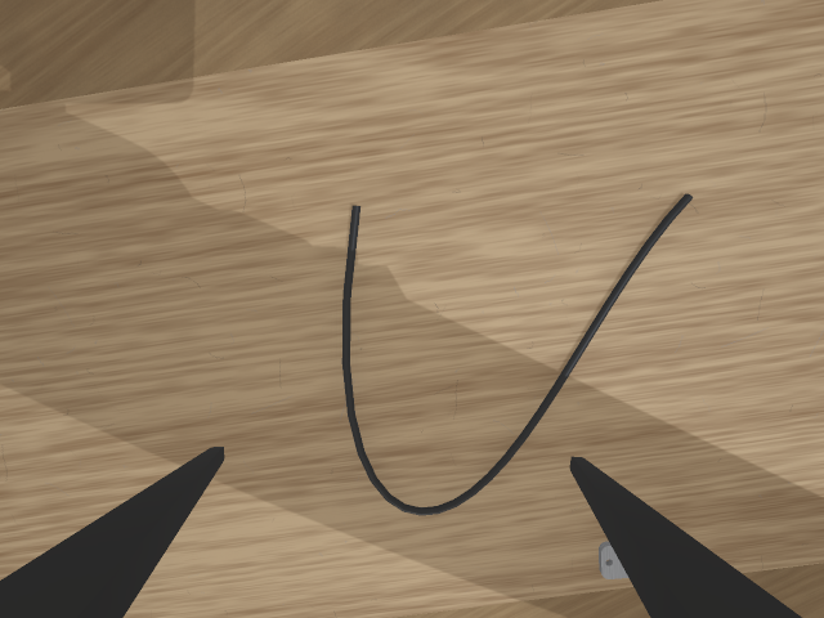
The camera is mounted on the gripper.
### I want to know the distance between the gripper fingertips and the point at (323, 242). (Unit: mm) Return JSON.
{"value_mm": 117}

### I want to know the distance between the gripper fingertips and the point at (813, 408). (Unit: mm) Return JSON.
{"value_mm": 230}

### I want to know the distance between the gripper fingertips and the point at (84, 120). (Unit: mm) Return JSON.
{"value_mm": 203}

